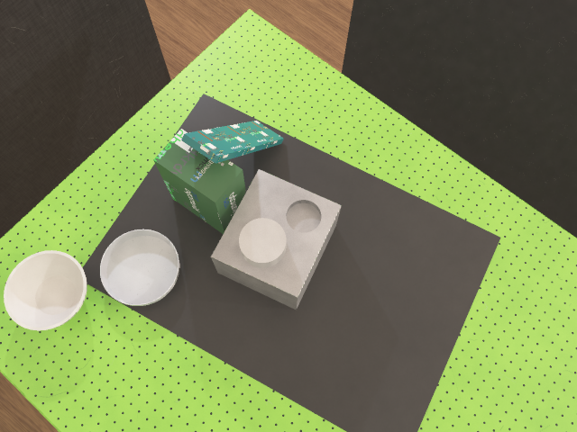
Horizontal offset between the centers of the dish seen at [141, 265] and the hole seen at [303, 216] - 18 cm
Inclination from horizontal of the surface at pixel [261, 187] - 0 deg
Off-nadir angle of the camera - 20 deg
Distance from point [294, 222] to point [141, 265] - 17 cm
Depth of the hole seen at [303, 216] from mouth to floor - 1 cm
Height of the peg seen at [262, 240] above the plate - 2 cm
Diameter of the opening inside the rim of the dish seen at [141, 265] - 8 cm
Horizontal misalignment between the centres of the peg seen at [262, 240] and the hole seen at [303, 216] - 5 cm
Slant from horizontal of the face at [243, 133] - 49 deg
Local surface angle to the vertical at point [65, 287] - 90 deg
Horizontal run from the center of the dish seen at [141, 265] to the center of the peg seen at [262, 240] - 13 cm
